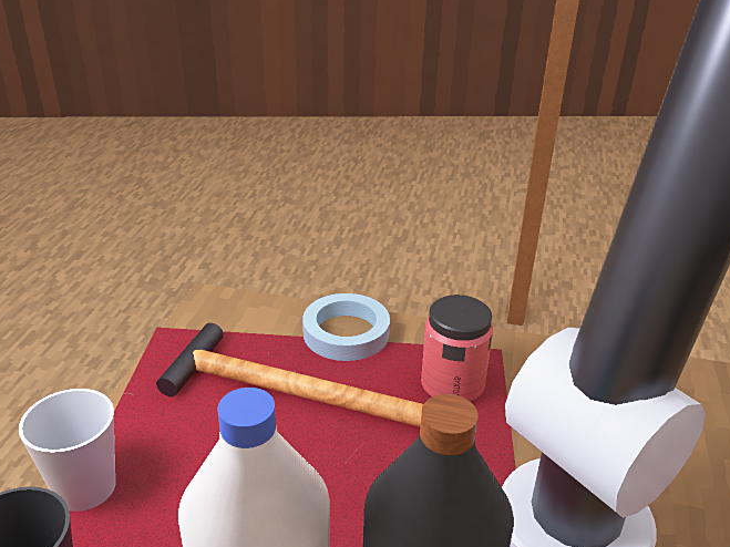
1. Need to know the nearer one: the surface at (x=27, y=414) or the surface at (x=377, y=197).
The surface at (x=27, y=414).
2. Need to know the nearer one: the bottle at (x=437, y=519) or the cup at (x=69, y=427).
The bottle.
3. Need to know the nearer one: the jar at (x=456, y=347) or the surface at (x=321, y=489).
The surface at (x=321, y=489).
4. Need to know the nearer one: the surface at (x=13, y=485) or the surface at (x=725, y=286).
The surface at (x=13, y=485).
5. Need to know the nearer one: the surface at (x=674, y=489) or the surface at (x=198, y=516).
The surface at (x=198, y=516).
